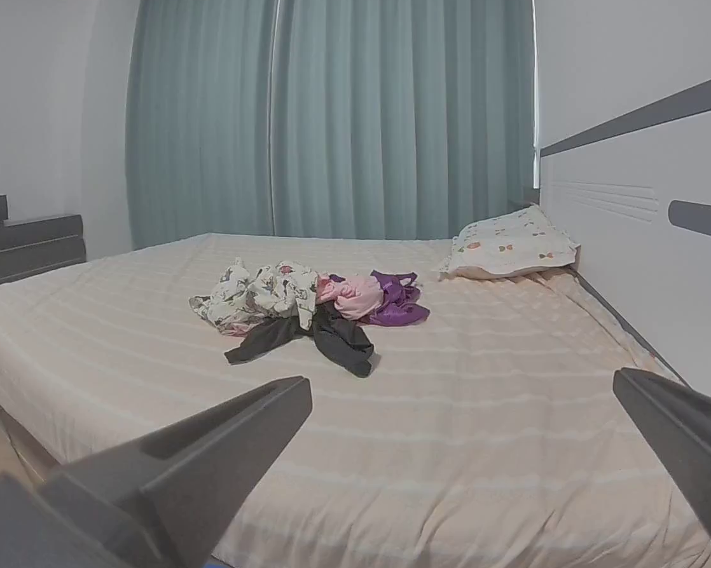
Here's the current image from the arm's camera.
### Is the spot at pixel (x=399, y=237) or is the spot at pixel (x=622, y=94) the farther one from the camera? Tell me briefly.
Farther: the spot at pixel (x=399, y=237)

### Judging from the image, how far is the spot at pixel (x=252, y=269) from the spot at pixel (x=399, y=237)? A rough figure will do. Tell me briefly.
About 1.03 meters apart.

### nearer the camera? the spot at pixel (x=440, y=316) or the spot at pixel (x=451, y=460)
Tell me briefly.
It's the spot at pixel (x=451, y=460).

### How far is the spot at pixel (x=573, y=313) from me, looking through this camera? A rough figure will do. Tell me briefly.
About 0.65 meters.

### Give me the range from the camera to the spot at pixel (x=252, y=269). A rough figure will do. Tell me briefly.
Around 1.27 meters.

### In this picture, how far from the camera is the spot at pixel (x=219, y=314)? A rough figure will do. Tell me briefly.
Looks like 0.73 meters.

